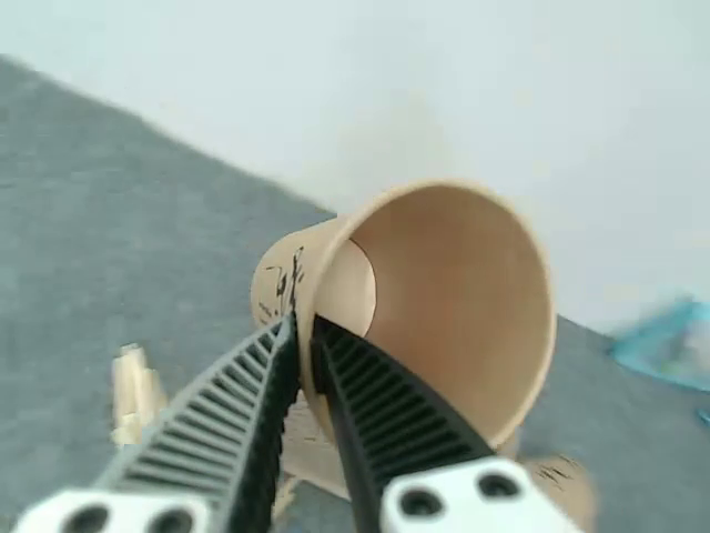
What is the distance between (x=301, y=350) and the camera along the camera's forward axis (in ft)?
0.41

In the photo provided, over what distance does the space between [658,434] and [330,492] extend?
1.494 feet

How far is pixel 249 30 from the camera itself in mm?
392

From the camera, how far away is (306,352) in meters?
0.12

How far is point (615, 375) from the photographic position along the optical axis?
24.46 inches

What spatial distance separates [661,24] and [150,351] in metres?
0.41

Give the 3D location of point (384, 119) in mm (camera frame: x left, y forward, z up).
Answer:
(-24, 432, 128)

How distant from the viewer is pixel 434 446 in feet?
0.29

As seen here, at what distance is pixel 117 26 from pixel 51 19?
58 mm

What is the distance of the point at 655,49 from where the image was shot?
0.34 meters

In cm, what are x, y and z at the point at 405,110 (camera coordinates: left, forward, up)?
(-4.1, 42.0, 13.2)

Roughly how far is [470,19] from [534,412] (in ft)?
1.26

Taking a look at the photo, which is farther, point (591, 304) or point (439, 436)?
point (591, 304)

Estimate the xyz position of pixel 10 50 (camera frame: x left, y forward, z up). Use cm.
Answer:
(29.7, 42.8, 18.7)

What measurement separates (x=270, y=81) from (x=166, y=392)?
26.2 cm

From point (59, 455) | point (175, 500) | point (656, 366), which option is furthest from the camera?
point (656, 366)

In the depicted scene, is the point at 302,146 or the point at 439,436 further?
the point at 302,146

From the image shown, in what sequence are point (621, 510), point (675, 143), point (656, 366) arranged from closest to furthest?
1. point (675, 143)
2. point (621, 510)
3. point (656, 366)

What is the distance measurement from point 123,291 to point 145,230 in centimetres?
5.8

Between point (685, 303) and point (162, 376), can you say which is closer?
point (162, 376)

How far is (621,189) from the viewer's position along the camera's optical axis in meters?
0.45

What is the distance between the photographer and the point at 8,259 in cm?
34.6

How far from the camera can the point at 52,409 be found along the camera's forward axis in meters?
0.32
